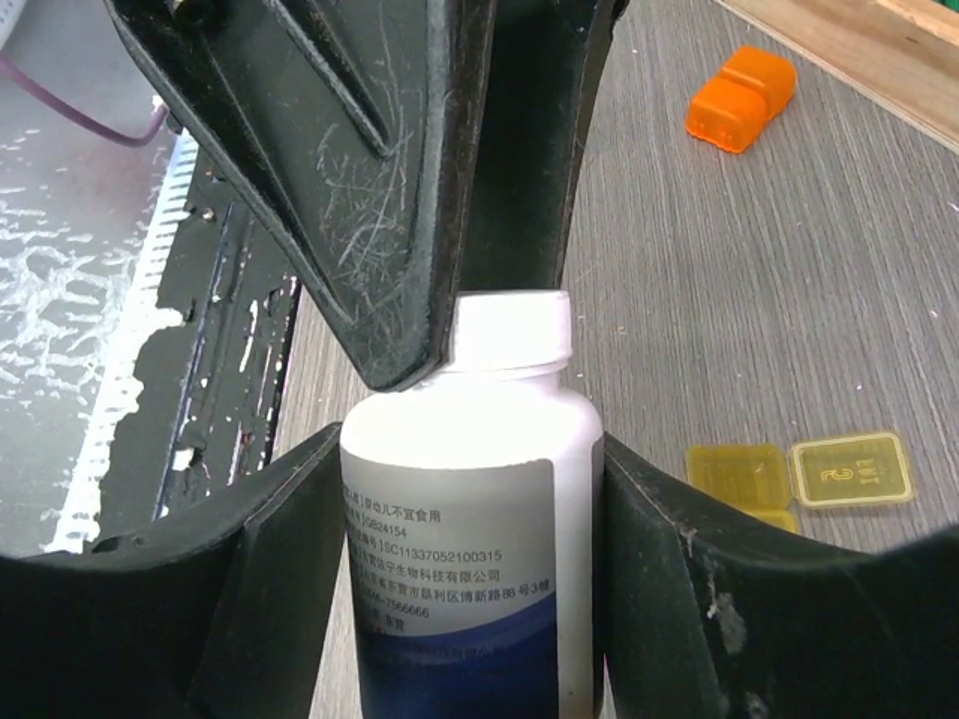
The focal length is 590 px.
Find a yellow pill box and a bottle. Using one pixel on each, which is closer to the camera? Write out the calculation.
Yellow pill box: at (854, 471), depth ≈ 23.8 cm
Bottle: at (474, 465), depth ≈ 9.5 cm
Compare the depths: 9.5 < 23.8
Closer to the camera: bottle
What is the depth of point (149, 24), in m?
0.095
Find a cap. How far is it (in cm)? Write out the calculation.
Position in the image: (517, 328)
Edges: (506, 291), (506, 369)
Span in the image = 369 - 291 = 78 px
Physical span ≈ 1.3 cm
Depth = focal length × physical span / span in the image = 590 × 1.3 / 78 = 9.8 cm
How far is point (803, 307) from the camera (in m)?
0.297
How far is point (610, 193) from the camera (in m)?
0.351
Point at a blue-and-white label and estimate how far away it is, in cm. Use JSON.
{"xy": [451, 545], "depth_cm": 9.7}
